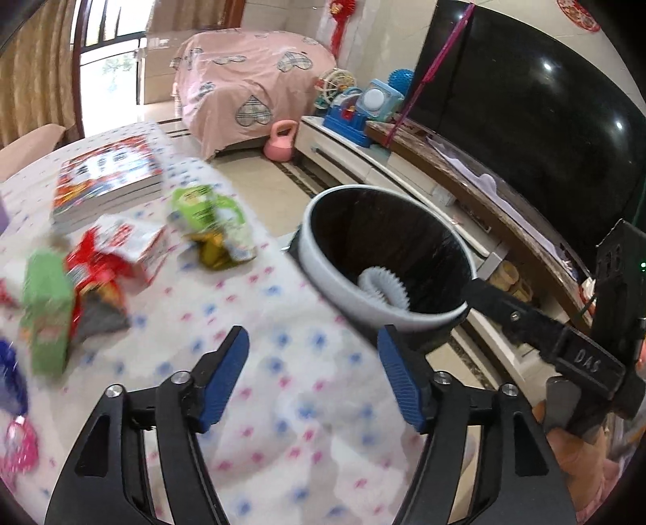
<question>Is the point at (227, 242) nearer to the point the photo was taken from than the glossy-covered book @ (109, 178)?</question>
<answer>yes</answer>
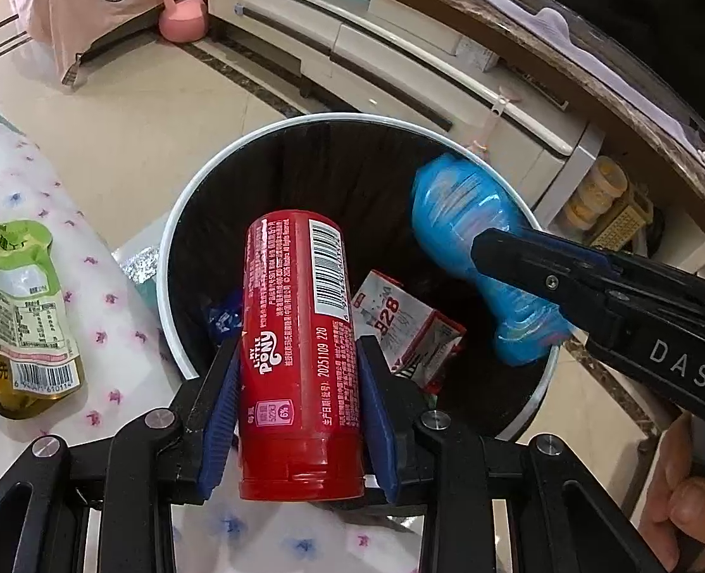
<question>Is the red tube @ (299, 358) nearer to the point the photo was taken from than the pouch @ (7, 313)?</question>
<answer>yes</answer>
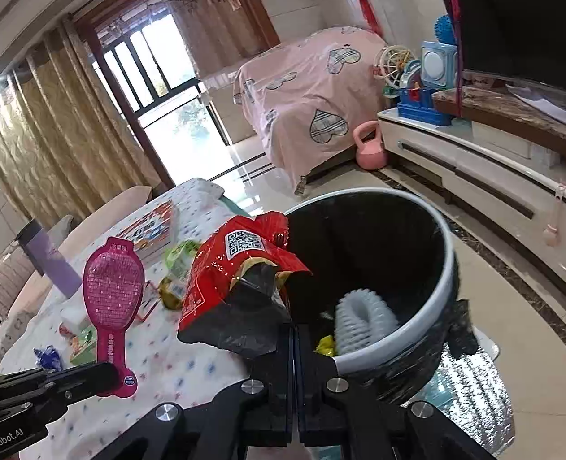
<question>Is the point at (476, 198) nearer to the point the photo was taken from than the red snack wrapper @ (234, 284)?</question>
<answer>no</answer>
